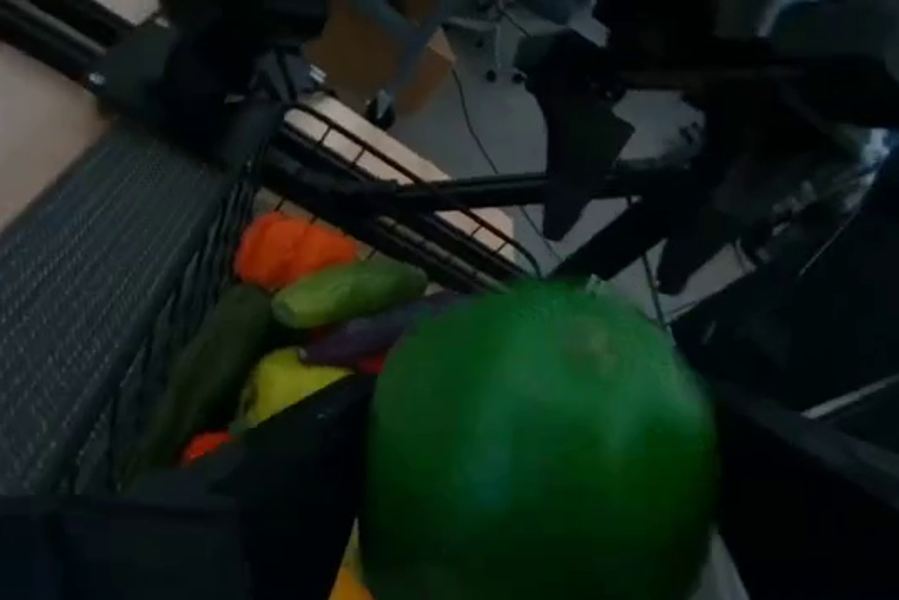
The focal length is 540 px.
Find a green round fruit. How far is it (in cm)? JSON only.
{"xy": [542, 457], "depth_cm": 7.4}
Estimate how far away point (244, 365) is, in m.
0.301
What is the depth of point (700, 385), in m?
0.093
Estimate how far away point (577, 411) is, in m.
0.075
